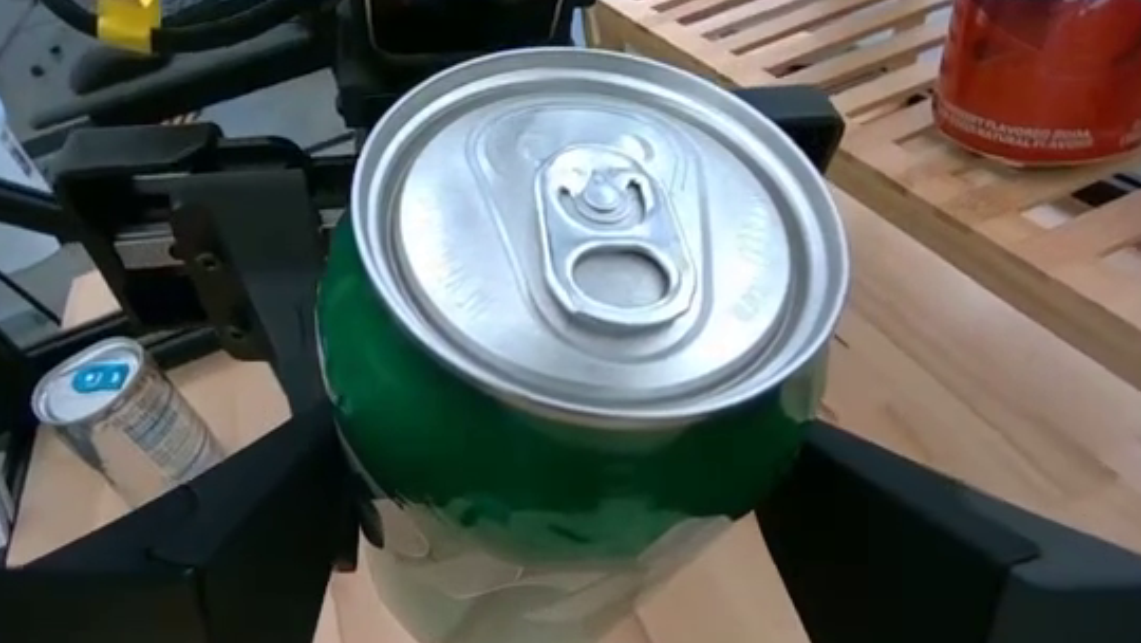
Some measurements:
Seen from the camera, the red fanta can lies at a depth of 0.213 metres.
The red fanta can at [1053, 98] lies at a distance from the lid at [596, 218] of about 0.220 metres.
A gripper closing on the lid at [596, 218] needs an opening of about 0.057 metres.
